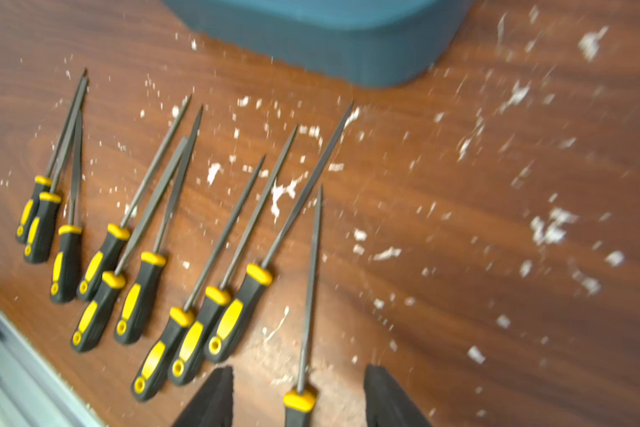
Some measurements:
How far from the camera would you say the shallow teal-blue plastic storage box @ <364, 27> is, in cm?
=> The estimated depth of the shallow teal-blue plastic storage box @ <364, 27> from the camera is 11.8 centimetres.
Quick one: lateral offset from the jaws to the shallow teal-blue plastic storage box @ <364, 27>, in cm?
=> The lateral offset of the shallow teal-blue plastic storage box @ <364, 27> from the gripper fingertips is 2.9 centimetres right.
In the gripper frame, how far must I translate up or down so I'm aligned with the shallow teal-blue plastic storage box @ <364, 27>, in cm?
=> According to the wrist camera, the shallow teal-blue plastic storage box @ <364, 27> sits relative to the claw's center line at 10.3 centimetres up.
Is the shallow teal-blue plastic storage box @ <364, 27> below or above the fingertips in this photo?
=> In the photo, the shallow teal-blue plastic storage box @ <364, 27> is above the fingertips.
